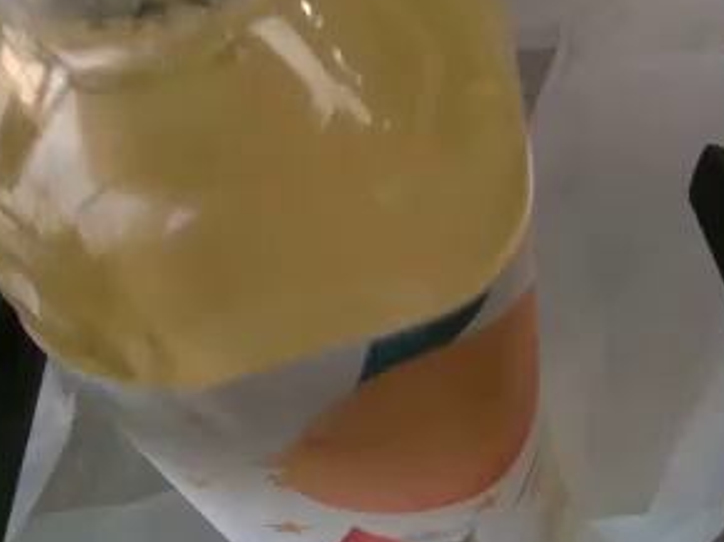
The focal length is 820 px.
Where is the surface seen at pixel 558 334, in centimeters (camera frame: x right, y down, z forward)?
(4.5, 1.4, 19.0)

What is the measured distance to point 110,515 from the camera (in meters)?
0.195

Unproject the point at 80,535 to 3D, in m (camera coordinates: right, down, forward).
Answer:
(-0.067, 0.063, 0.192)

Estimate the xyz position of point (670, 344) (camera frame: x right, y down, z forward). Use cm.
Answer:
(6.1, 1.4, 16.6)

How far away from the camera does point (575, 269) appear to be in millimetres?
195

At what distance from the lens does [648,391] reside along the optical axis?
0.542ft

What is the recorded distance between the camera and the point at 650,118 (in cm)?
19.6

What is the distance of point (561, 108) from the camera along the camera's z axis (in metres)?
0.223

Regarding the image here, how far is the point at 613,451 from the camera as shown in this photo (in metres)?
0.166

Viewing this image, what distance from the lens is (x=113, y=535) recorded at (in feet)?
0.626

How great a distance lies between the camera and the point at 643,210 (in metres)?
0.185

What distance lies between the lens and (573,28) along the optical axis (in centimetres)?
22.7
